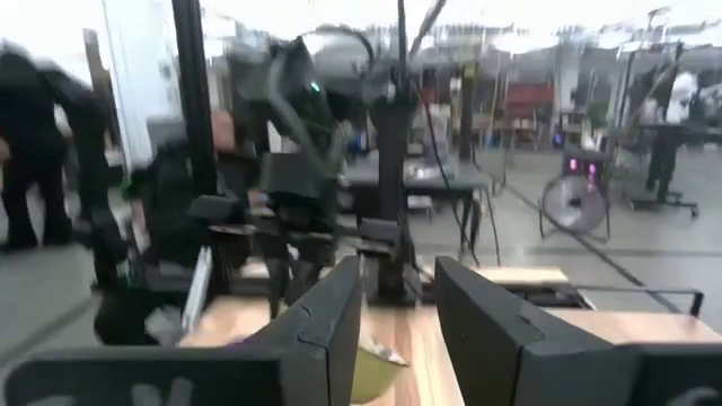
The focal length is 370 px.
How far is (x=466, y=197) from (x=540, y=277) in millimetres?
396

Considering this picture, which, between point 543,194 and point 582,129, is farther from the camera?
point 582,129

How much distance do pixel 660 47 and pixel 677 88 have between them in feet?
1.492

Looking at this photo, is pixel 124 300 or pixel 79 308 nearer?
pixel 124 300

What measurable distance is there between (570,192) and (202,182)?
3.290 metres

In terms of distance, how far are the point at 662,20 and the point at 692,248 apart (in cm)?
239.5

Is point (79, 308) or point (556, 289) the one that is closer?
point (556, 289)

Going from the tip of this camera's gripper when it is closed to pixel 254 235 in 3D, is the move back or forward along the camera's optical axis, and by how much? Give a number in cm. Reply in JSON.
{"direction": "forward", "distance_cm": 21.3}

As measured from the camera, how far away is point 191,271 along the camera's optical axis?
2.554 feet

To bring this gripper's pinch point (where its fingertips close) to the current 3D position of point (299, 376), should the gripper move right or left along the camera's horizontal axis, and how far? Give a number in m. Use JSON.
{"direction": "left", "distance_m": 0.018}

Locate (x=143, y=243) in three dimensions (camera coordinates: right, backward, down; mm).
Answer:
(-479, -799, 83)

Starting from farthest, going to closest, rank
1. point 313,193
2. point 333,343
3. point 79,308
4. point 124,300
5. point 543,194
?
point 543,194, point 79,308, point 124,300, point 313,193, point 333,343

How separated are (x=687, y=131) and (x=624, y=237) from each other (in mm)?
1682

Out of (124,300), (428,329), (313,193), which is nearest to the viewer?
(313,193)

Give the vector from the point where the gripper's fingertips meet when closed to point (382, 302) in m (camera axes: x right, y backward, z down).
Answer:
(0.031, -0.615, 0.174)

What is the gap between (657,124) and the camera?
12.562 feet

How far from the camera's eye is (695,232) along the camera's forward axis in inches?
125.72

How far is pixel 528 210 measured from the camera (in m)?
3.853

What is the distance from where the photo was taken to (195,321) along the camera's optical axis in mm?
661

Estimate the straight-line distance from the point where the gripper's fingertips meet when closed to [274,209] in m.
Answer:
0.232

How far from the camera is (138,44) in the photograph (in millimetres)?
3441

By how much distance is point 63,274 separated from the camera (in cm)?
255.8

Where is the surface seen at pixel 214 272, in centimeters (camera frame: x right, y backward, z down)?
(-29.6, -73.5, 13.5)

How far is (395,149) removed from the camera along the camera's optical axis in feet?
1.969

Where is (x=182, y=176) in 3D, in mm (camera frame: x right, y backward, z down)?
(-378, -768, -61)

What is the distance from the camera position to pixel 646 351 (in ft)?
0.120

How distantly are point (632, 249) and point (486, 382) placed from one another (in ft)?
11.895
